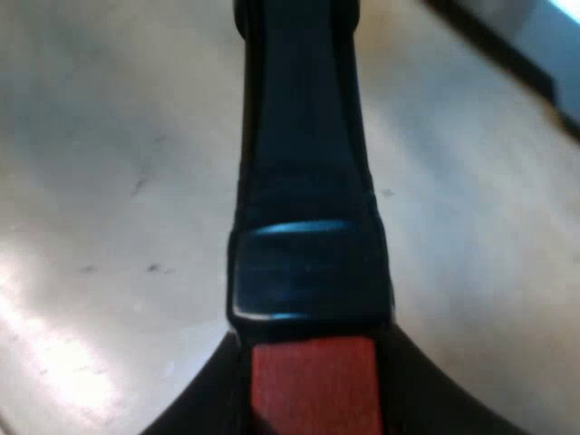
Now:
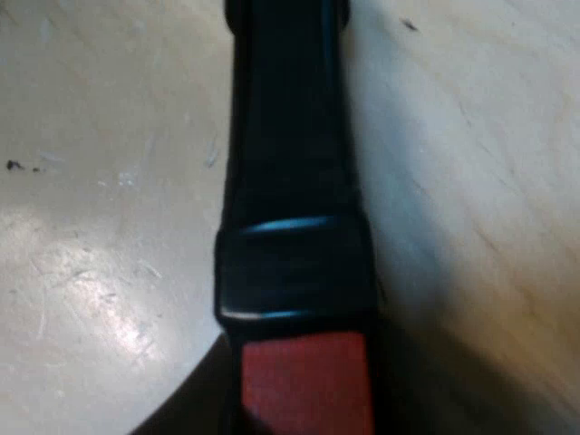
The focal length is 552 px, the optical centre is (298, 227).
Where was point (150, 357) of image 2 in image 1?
hidden
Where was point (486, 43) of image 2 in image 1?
[423, 244]
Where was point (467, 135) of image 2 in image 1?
[414, 293]
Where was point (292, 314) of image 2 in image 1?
moved
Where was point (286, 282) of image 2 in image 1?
moved
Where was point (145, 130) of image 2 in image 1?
hidden
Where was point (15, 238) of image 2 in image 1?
[164, 344]
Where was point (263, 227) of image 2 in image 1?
moved
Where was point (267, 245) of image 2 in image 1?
moved
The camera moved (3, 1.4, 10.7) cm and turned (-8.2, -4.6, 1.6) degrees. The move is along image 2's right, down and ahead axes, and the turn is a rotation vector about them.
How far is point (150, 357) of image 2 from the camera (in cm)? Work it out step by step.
Same point in image 1: hidden, so can't triangulate
Estimated depth ≈ 12.4 cm
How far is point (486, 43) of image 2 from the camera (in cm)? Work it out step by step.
Same point in image 1: (423, 244)
Lens distortion: small
Corrected for the turn = (423, 244) rotated by (8.2, 4.6, -1.6) degrees = (471, 160)
Disparity in y = 160 − 43 = 117 px
Pixels from centre = 160 − 227 = -67 px
Depth = (focal length × move down − pixels from centre × move ahead) / disparity = (552 × 1.4 − (-67) × 10.7) / 117 = (772.8 − (-716.9)) / 117 = 1489.7 / 117 = 12.7 cm
